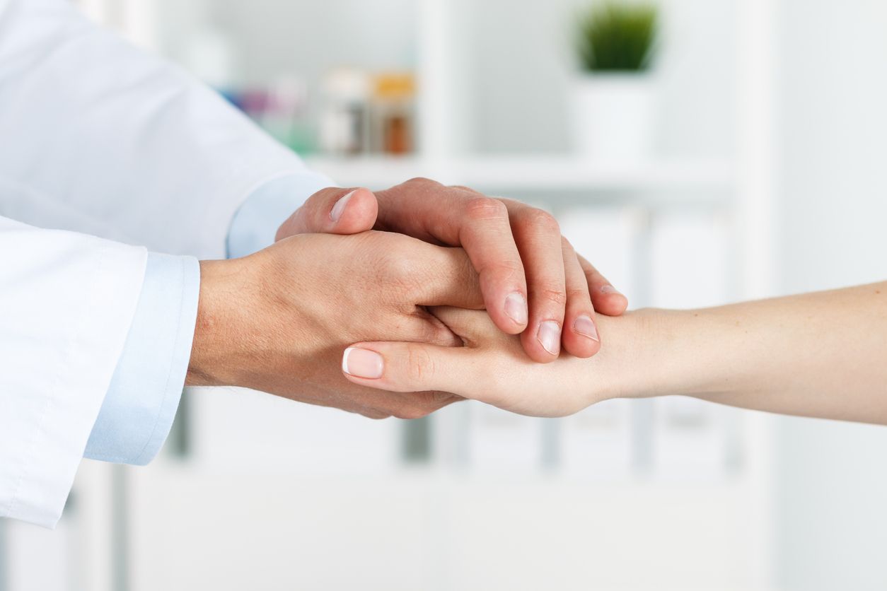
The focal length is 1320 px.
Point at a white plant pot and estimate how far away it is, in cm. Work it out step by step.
Pixel: (613, 116)
Endpoints: (613, 73), (613, 160)
Size in the image = 160 - 73 = 87 px
Physical size ≈ 8.5 cm
Depth = focal length · physical size / size in the image = 1320 · 8.5 / 87 = 129.0 cm
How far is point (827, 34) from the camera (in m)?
1.42
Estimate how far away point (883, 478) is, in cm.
141.8
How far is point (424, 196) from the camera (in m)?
0.83
